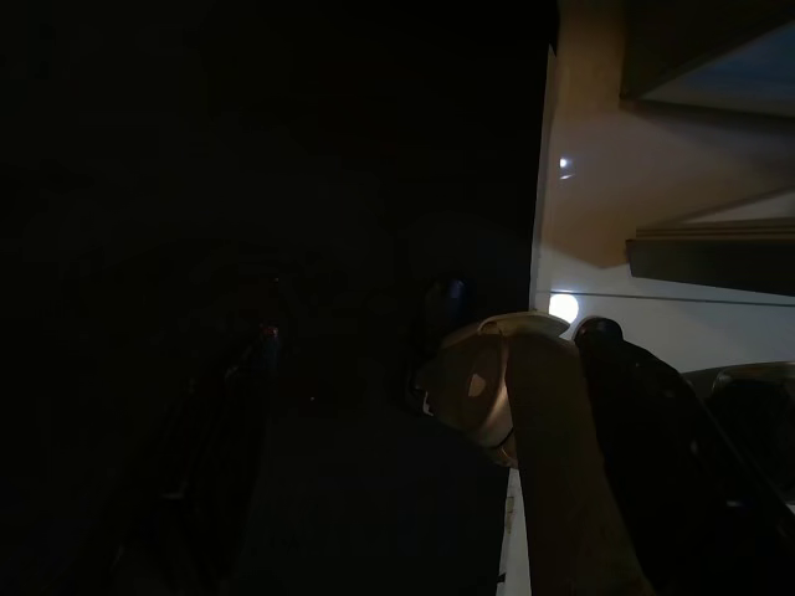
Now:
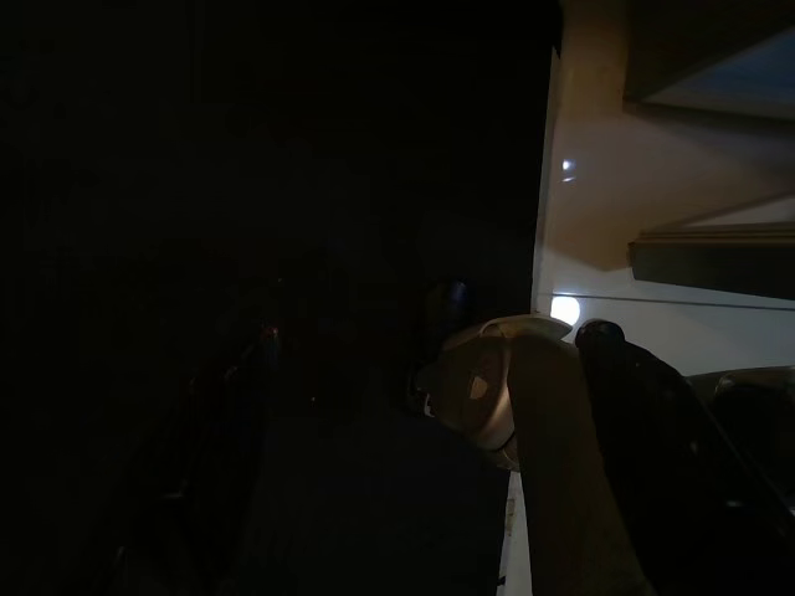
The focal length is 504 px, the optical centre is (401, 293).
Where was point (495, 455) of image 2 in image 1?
[493, 452]
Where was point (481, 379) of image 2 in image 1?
[479, 376]
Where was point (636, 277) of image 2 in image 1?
[634, 274]
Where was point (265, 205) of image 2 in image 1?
[263, 205]
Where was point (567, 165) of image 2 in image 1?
[564, 163]
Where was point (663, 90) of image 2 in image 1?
[660, 87]
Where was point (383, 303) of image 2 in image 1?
[381, 302]
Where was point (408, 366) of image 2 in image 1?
[407, 365]
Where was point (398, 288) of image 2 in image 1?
[396, 287]
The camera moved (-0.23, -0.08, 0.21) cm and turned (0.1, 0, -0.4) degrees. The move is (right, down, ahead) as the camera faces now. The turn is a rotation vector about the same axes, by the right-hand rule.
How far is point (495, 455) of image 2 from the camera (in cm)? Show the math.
Match in image 1: (493, 452)
Lens distortion: small
With the camera's turn undone = (493, 452) rotated by (-0.1, 0, 0.4) degrees = (492, 454)
Shift in x = 492 - 495 = -3 px, too small to triangulate
Depth by eye: about 33.1 cm
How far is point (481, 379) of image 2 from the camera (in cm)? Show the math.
Match in image 1: (479, 376)
Lens distortion: small
With the camera's turn undone = (479, 376) rotated by (-0.1, 0, 0.4) degrees = (478, 377)
Shift in x = 478 - 481 = -3 px, too small to triangulate
Depth by eye: about 32.6 cm
